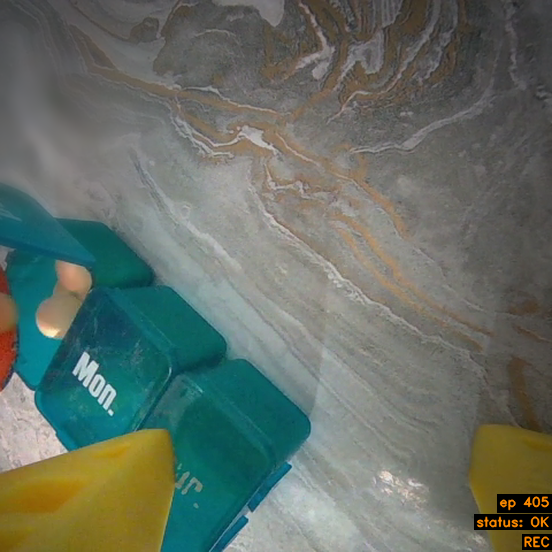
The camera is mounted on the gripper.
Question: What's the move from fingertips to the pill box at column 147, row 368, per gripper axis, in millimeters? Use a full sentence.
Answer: The displacement from the fingertips to the pill box at column 147, row 368 in the end-effector frame is 38 mm to the left, 13 mm up and 9 mm forward.

